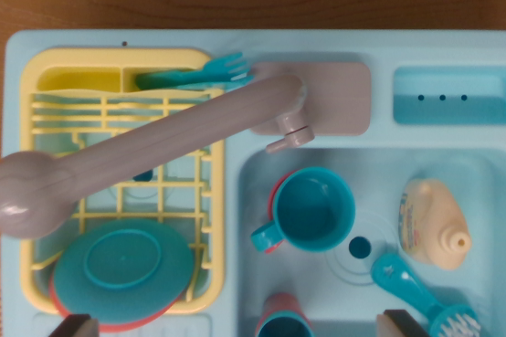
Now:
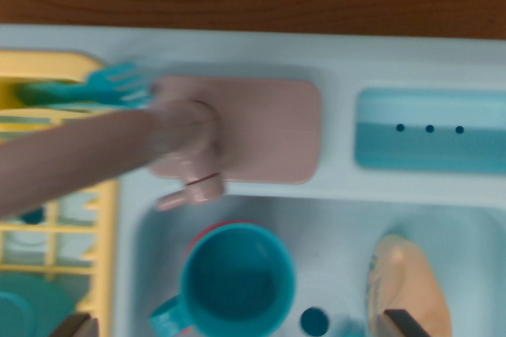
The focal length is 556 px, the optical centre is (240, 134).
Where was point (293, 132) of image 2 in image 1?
[353, 99]
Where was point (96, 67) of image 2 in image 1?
[206, 58]
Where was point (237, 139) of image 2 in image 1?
[313, 105]
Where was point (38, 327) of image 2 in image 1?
[164, 251]
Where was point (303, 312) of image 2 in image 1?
[350, 241]
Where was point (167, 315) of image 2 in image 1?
[263, 234]
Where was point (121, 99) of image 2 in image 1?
[231, 79]
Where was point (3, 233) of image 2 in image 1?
[122, 189]
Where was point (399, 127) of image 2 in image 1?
[420, 97]
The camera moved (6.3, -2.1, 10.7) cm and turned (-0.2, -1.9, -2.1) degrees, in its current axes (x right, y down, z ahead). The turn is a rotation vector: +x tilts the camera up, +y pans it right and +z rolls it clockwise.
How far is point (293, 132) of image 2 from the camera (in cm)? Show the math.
Match in image 1: (353, 99)
Lens distortion: small
Corrected for the turn = (353, 99) rotated by (0.2, 1.9, 2.1) degrees = (374, 101)
Disparity in x = 374 - 293 = 81 px
Pixels from centre = 374 - 240 = 134 px
Depth = (focal length · move right - pixels from centre · move ahead) / disparity = (556 · 6.3 - 134 · 10.7) / 81 = (3502.8 - 1433.8) / 81 = 2069 / 81 = 25.5 cm
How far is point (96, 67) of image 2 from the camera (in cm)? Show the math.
Match in image 1: (206, 58)
Lens distortion: small
Corrected for the turn = (206, 58) rotated by (0.2, 1.9, 2.1) degrees = (227, 55)
Disparity in x = 227 - 96 = 131 px
Pixels from centre = 227 - 240 = -13 px
Depth = (focal length · move right - pixels from centre · move ahead) / disparity = (556 · 6.3 - (-13) · 10.7) / 131 = (3502.8 - (-139.1)) / 131 = 3641.9 / 131 = 27.8 cm
